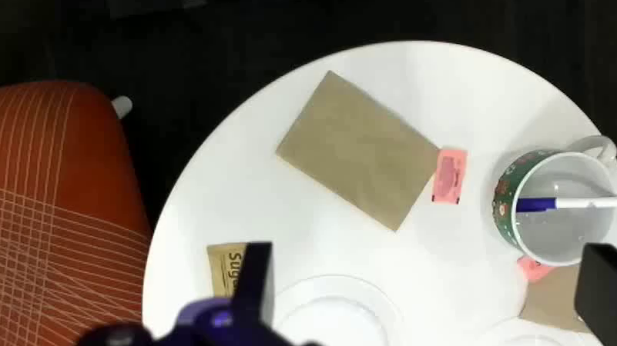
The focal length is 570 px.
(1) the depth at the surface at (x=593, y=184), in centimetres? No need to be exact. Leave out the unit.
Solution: 59
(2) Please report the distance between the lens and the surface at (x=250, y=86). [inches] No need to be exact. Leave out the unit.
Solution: 51
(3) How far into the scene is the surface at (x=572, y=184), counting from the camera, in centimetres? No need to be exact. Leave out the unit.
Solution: 63
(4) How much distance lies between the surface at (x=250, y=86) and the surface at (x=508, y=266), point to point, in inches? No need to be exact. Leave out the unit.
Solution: 31
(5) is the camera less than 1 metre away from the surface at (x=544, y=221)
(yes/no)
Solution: yes
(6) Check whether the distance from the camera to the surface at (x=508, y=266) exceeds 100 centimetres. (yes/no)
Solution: no
